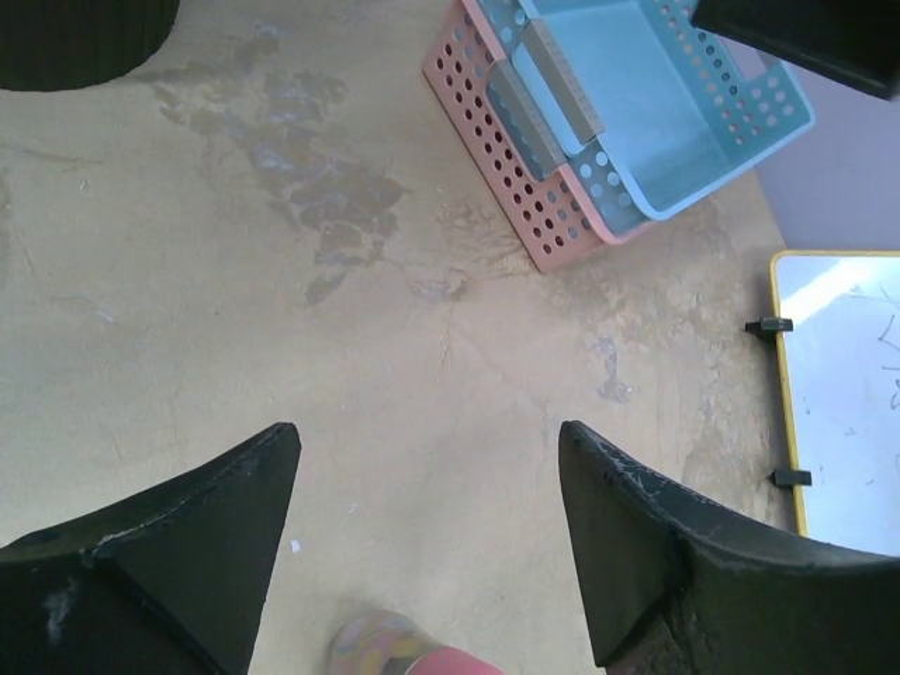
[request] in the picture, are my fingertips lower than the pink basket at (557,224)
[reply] yes
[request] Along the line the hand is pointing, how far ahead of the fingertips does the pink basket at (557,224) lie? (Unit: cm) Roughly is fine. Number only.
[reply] 25
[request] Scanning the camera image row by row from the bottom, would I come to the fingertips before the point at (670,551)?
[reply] no
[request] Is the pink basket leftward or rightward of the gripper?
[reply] right
